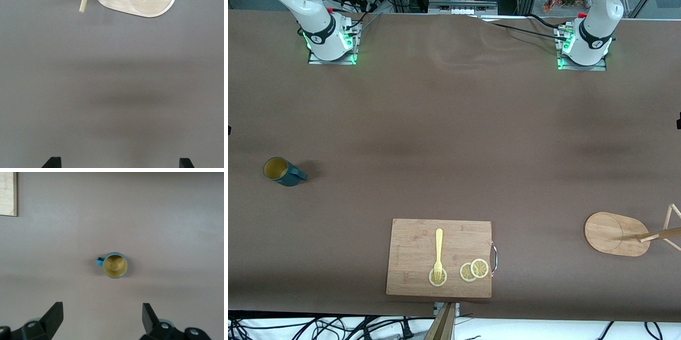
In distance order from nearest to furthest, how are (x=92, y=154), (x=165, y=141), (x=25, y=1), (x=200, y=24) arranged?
(x=200, y=24), (x=25, y=1), (x=165, y=141), (x=92, y=154)

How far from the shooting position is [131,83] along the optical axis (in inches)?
22.61

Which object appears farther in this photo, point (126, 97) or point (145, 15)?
point (126, 97)

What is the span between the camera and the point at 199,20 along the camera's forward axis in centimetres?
49.8

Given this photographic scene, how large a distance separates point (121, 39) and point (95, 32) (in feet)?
0.229

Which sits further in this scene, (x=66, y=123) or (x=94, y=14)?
(x=66, y=123)

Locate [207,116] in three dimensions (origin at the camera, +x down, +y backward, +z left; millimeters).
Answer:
(100, -576, -291)

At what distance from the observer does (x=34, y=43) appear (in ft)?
1.882

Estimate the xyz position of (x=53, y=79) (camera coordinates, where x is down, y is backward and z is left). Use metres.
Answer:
(-0.012, -0.600, 0.168)

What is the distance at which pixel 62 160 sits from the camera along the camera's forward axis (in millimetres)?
689

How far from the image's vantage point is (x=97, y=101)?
1.985ft

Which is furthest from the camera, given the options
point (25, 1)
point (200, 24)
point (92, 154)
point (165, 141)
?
point (92, 154)

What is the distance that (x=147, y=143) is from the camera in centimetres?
62.9

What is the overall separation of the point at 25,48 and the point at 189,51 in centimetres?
45.3

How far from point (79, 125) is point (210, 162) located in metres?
0.444

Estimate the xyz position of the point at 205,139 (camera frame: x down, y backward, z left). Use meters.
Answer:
(0.177, -0.600, -0.297)

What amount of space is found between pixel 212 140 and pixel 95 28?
0.490 metres

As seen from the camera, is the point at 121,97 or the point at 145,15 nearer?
the point at 145,15

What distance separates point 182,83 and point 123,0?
0.906 ft

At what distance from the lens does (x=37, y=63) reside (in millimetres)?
590

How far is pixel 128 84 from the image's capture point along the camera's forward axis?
0.577 meters

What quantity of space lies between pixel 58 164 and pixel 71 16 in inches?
18.02

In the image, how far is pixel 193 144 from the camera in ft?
2.006
